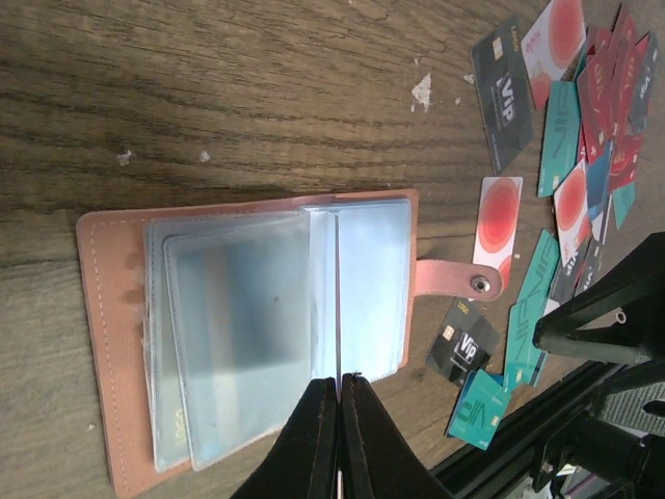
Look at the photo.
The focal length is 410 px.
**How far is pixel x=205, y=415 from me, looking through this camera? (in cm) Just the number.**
15.3

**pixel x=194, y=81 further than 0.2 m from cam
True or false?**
False

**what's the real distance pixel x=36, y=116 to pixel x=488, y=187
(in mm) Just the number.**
242

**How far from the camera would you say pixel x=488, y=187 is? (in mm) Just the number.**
268

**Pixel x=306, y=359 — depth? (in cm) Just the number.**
18.0

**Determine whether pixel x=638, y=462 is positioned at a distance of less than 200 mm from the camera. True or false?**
False

